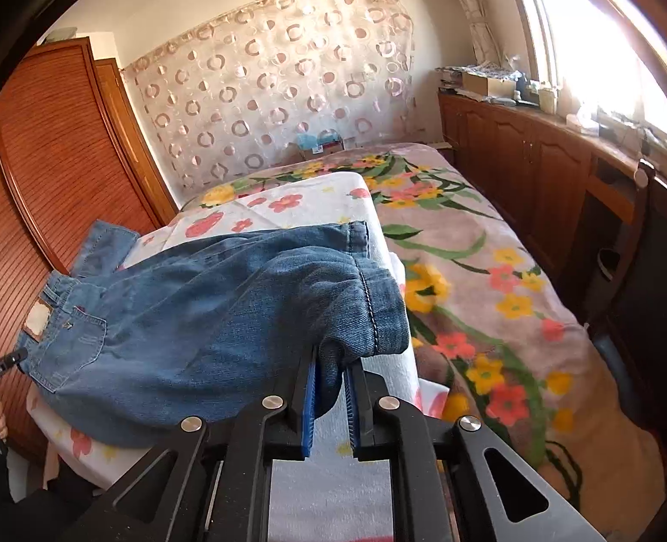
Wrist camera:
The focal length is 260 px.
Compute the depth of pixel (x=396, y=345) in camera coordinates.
About 10.7 centimetres.
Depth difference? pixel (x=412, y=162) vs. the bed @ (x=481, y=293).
Close to 61.7 centimetres.
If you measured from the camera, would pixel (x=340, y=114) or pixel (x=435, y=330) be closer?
The closer one is pixel (x=435, y=330).
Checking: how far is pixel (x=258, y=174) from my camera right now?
Approximately 141.9 centimetres.
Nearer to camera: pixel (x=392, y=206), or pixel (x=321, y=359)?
It's pixel (x=321, y=359).
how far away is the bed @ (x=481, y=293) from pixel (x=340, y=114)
approx 180.1 centimetres
